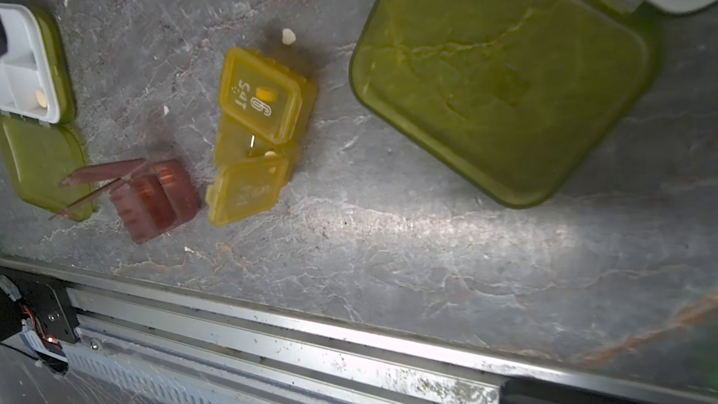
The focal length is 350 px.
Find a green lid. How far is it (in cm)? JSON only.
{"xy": [498, 68], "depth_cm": 14.0}
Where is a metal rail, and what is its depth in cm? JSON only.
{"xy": [300, 351], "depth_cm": 24.9}
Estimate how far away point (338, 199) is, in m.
0.193
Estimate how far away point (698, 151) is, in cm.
12.7
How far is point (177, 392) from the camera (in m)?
0.332
